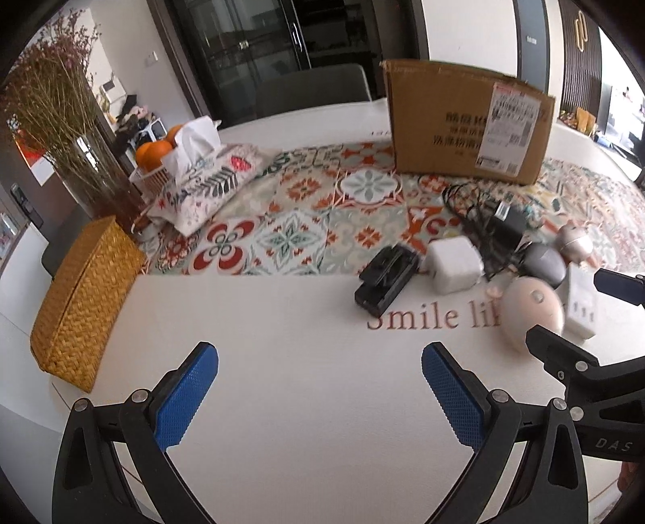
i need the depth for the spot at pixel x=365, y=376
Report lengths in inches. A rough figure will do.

7 inches.

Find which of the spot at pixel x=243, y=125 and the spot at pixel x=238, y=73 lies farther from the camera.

The spot at pixel x=238, y=73.

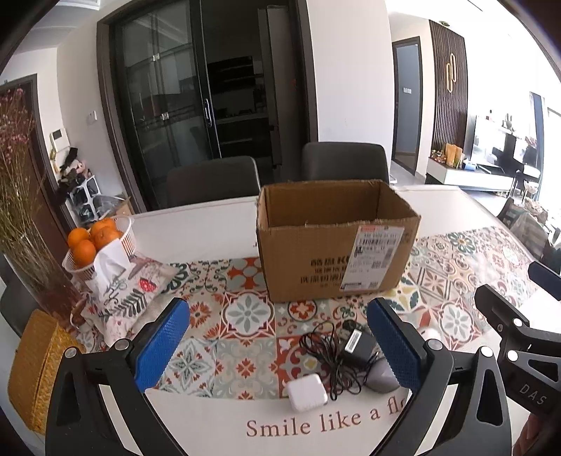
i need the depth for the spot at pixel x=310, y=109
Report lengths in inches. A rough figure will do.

48 inches.

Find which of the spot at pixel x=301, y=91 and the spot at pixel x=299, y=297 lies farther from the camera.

The spot at pixel x=301, y=91.

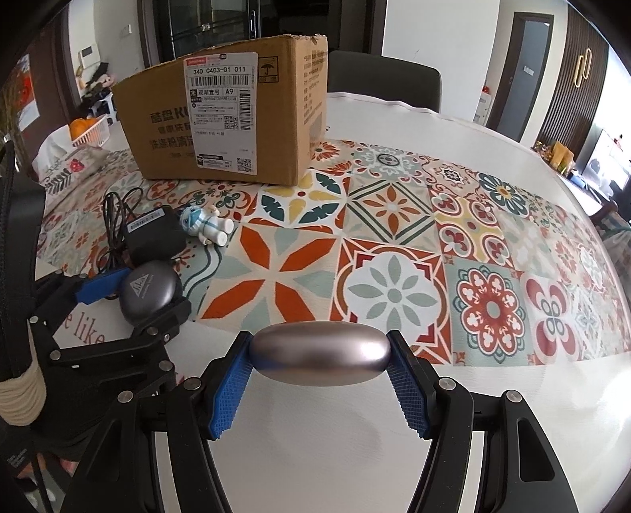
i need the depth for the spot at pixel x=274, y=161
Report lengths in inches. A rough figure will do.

9 inches.

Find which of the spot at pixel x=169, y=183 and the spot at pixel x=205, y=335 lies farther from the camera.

The spot at pixel x=169, y=183.

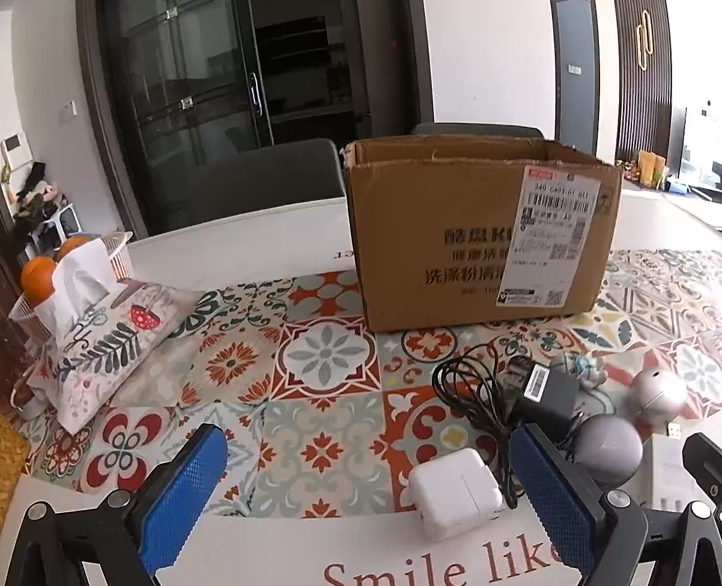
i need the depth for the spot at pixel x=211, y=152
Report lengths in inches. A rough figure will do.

57 inches.

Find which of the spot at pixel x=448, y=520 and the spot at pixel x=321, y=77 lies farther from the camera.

The spot at pixel x=321, y=77.

